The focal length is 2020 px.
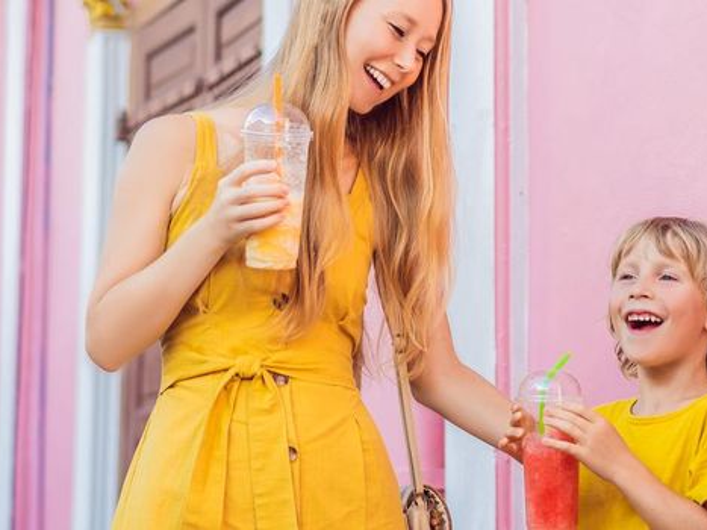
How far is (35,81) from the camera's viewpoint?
7.32m

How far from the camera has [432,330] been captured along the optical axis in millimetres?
2504

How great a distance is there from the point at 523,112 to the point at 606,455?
57.6 inches

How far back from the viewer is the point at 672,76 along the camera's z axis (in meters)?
3.36

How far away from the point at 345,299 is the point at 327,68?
261mm

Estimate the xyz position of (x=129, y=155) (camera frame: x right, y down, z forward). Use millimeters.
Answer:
(-245, -120, 2228)

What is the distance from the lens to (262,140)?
2.16 meters

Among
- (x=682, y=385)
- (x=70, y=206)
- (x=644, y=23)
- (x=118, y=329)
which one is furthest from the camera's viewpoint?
(x=70, y=206)

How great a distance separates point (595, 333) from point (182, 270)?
1510 mm

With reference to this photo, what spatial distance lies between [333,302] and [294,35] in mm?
309

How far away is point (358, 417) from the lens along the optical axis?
7.57 ft

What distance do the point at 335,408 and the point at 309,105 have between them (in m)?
0.34

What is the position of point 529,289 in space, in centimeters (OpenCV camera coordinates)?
(33, 5, 377)

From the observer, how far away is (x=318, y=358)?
227 cm

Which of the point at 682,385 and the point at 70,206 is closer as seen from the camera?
the point at 682,385

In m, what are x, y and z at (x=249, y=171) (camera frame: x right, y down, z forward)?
(-0.11, -0.10, 2.10)

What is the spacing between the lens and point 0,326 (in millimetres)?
7360

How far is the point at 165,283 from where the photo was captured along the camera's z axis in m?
2.13

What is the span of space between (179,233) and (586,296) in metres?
1.46

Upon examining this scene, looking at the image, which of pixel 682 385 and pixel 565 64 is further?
pixel 565 64

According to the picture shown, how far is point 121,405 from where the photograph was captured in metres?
6.32

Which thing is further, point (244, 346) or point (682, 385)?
point (682, 385)

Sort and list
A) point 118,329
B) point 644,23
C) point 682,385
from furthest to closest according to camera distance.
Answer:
point 644,23 → point 682,385 → point 118,329
